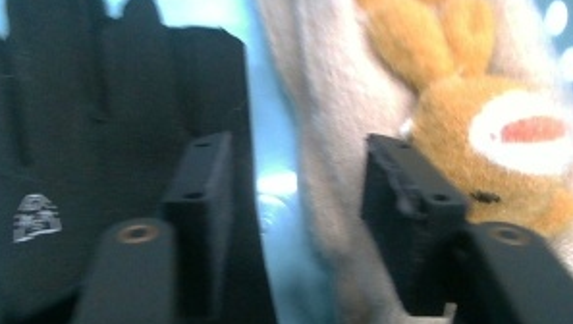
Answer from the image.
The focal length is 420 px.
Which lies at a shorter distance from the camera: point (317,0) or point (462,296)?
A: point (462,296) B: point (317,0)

A

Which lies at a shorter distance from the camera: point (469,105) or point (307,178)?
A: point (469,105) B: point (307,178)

A

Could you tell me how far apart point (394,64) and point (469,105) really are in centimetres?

2.6 cm

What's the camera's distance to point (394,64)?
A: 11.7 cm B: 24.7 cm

A

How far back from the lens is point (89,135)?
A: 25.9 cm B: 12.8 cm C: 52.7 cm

B

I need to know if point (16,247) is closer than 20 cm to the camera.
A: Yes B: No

A

